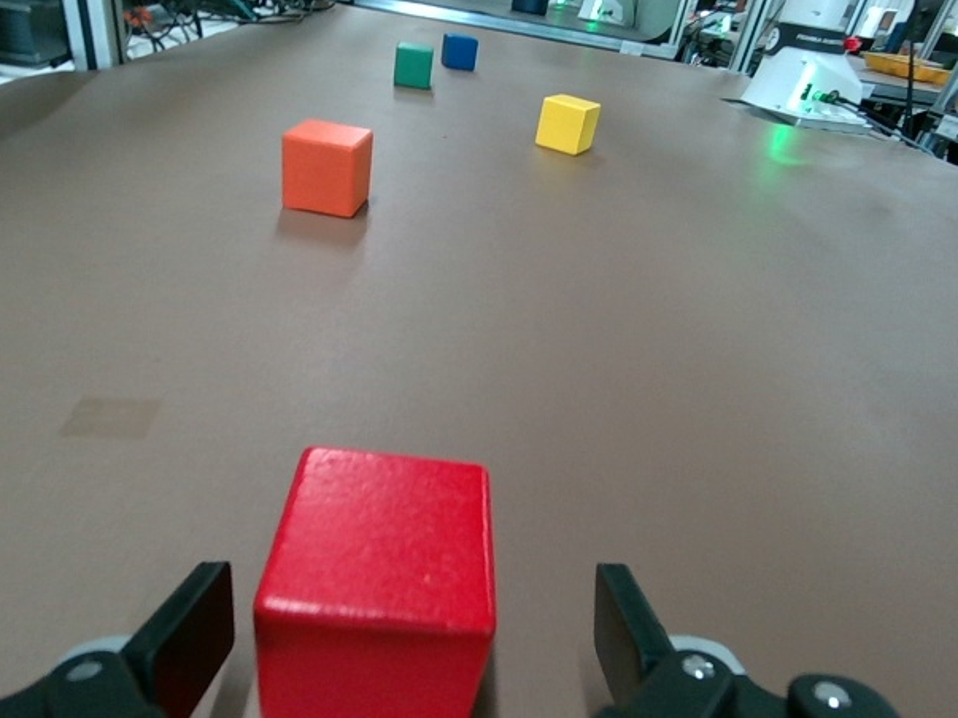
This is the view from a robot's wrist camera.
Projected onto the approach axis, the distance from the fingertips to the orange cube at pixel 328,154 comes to 24.4 cm.
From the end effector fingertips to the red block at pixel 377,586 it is 3.5 cm.
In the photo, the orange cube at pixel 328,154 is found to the left of the gripper.
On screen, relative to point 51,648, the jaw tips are higher.
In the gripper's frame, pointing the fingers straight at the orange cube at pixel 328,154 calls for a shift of 7.1 cm left and 16.2 cm up.
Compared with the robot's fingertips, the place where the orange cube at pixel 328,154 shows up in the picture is higher.
